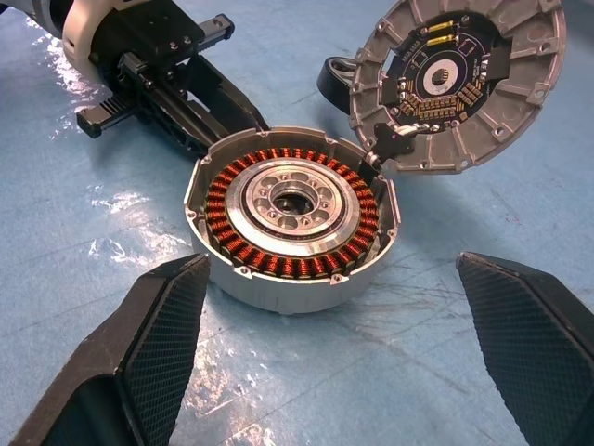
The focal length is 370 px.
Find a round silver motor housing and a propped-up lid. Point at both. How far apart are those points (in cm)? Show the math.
Round silver motor housing: pixel (285, 296), depth ≈ 13.8 cm
Propped-up lid: pixel (465, 70), depth ≈ 15.6 cm
Gap across the image ≈ 12.1 cm
Depth gap = 15.6 − 13.8 = 1.8 cm
Total distance = √(gap across the image² + depth gap²) = √(12.1² + 1.8²) = 12.2 cm
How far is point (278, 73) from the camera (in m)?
0.292
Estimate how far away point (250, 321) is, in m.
0.153
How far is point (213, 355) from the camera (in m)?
0.143
